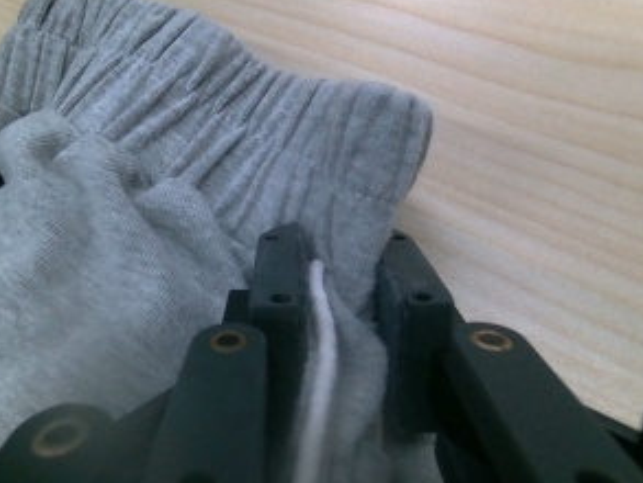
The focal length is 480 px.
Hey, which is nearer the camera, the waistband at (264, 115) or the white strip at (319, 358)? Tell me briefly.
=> the white strip
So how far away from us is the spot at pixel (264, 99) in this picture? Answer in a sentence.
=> The spot at pixel (264, 99) sits about 12.6 centimetres away.
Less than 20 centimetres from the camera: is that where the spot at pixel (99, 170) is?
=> Yes.
